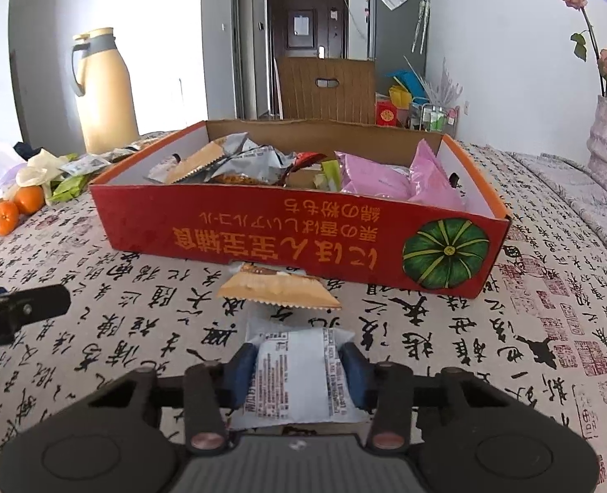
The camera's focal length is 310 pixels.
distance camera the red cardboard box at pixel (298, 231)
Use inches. Roughly 7.9 inches.
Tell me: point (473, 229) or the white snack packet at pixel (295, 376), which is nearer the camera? The white snack packet at pixel (295, 376).
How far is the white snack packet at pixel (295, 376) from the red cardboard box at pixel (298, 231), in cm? Roughly 10.5 centimeters.
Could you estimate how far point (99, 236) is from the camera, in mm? Roughly 280 millimeters.
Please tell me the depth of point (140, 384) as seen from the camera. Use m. Roughly 0.071 meters.
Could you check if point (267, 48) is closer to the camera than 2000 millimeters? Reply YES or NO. NO.
